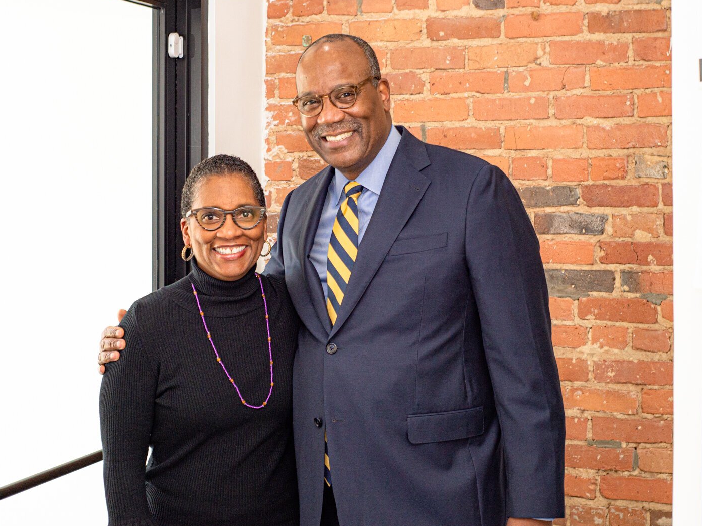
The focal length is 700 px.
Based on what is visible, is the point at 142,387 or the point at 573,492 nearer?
the point at 142,387

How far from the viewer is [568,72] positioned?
2.33 meters

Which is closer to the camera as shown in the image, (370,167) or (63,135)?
(370,167)

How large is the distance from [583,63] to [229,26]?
121cm

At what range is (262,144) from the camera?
2659 millimetres

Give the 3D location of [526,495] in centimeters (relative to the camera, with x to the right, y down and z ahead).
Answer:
(37, 49, 147)

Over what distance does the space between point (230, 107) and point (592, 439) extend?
169 centimetres

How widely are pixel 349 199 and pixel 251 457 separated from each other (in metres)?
0.64

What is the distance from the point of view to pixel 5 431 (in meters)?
1.80

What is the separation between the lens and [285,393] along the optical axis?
1.58m

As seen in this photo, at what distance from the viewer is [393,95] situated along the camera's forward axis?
98.3 inches

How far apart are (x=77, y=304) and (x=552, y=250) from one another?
153 centimetres

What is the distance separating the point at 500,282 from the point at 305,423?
53 cm

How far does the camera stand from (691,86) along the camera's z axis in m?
1.00

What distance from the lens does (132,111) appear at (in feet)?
7.65

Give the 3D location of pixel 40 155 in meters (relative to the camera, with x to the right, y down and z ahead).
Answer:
(-0.85, -0.30, 1.94)

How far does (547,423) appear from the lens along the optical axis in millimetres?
1483

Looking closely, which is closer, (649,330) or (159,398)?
(159,398)

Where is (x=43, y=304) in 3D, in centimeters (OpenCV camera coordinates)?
(-85, 11, 196)

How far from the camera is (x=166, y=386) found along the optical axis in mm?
1484

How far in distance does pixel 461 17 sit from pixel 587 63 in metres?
0.45
